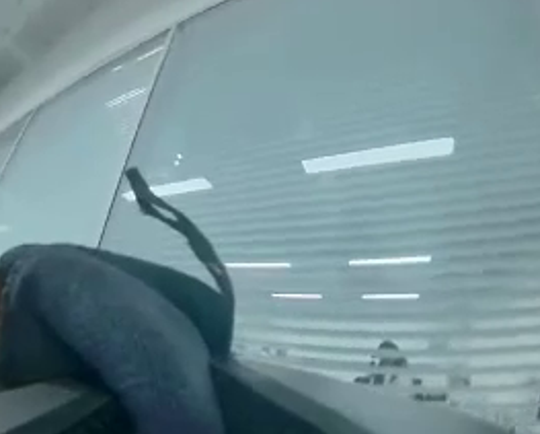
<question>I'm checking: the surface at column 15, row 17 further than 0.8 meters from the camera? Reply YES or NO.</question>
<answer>YES</answer>
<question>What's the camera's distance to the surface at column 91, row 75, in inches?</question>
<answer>48.5 inches</answer>
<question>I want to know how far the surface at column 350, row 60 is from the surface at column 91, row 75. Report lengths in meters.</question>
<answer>1.225 meters</answer>
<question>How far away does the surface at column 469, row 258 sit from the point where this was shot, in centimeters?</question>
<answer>41.2 centimeters</answer>
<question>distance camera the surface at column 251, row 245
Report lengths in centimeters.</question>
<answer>54.3 centimeters</answer>
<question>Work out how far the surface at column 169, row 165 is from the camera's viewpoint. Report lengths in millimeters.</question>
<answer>714 millimeters</answer>
